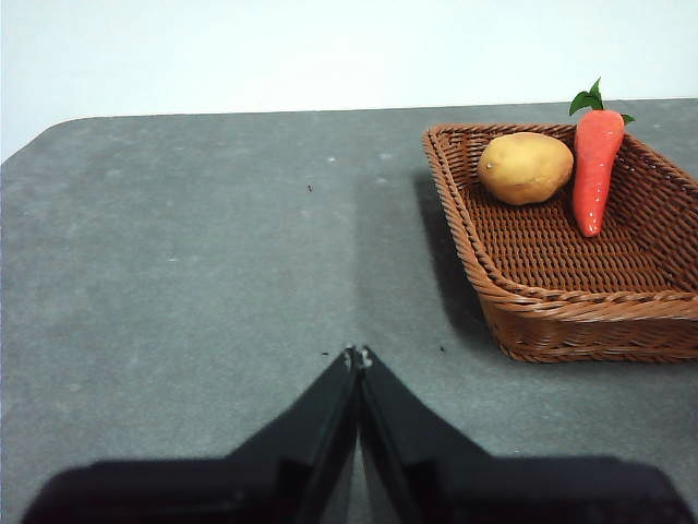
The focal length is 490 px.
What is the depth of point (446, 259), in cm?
39.7
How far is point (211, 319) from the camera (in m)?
0.333
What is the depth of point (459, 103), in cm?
76.0
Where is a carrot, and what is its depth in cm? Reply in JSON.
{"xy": [600, 131], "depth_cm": 44.1}
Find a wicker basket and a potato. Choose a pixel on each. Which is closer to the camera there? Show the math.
Wicker basket: at (565, 295), depth ≈ 25.9 cm
Potato: at (521, 166), depth ≈ 41.9 cm
Comparison: 25.9 < 41.9
Answer: wicker basket
